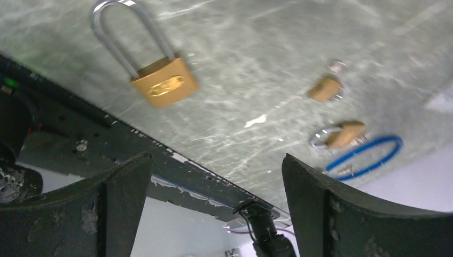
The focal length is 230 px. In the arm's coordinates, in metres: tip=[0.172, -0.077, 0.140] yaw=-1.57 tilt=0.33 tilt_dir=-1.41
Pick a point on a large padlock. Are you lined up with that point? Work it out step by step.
Large padlock: at (164, 81)
Spot straight below the gripper: (181, 60)
Error right in the image ≈ -0.021 m
Error up in the image ≈ -0.019 m
Image right, in the arm's axes = (cos(yaw), sin(yaw)) = (cos(-1.57), sin(-1.57)) = (0.001, -1.000)
Image up, in the arm's axes = (-sin(yaw), cos(yaw)) = (1.000, 0.001)
Move = error right · image right + error up · image up = -0.021 · (0.001, -1.000) + (-0.019) · (1.000, 0.001) = (-0.019, 0.021) m
New position = tip + move = (0.172, -0.077) + (-0.019, 0.021) = (0.153, -0.056) m
Distance to move = √((-0.019)² + 0.021²) = 0.028 m
Lined up (within 0.02 m)? 0.028 ≥ 0.02, so no
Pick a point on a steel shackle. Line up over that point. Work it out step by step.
Steel shackle: at (150, 24)
Spot straight below the gripper: (181, 60)
Error right in the image ≈ -0.021 m
Error up in the image ≈ 0.033 m
Image right, in the arm's axes = (cos(yaw), sin(yaw)) = (cos(-1.57), sin(-1.57)) = (0.001, -1.000)
Image up, in the arm's axes = (-sin(yaw), cos(yaw)) = (1.000, 0.001)
Move = error right · image right + error up · image up = -0.021 · (0.001, -1.000) + 0.033 · (1.000, 0.001) = (0.033, 0.021) m
New position = tip + move = (0.172, -0.077) + (0.033, 0.021) = (0.205, -0.056) m
Distance to move = √(0.033² + 0.021²) = 0.039 m
Already lined up (within 0.02 m)? 0.039 ≥ 0.02, so no
